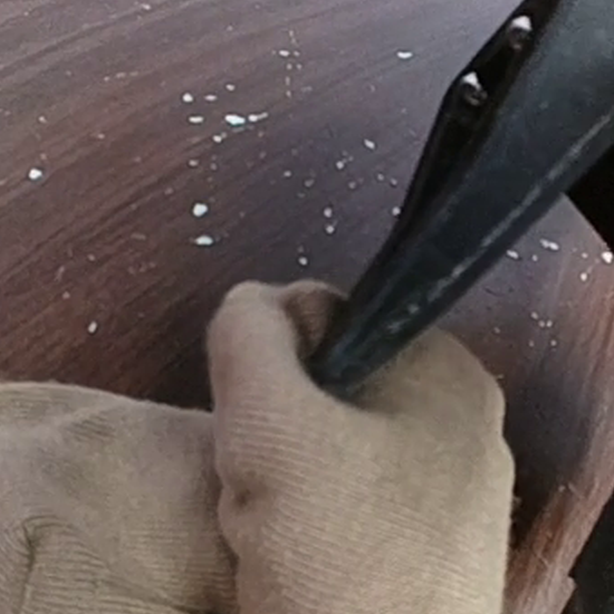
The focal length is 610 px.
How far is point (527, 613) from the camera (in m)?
0.127
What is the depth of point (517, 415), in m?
0.154
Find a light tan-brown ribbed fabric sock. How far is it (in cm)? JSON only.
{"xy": [366, 509], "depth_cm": 7.2}
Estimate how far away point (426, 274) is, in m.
0.073
